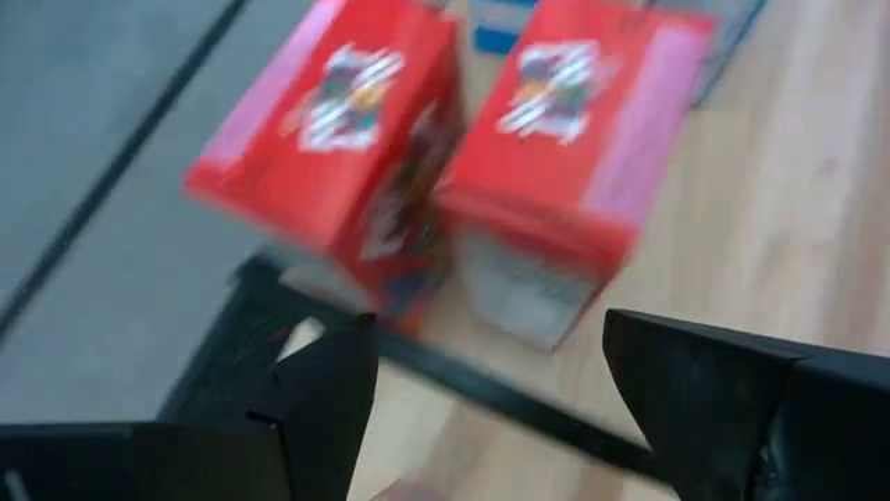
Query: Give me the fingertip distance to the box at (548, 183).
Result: Approximately 0.038 meters.
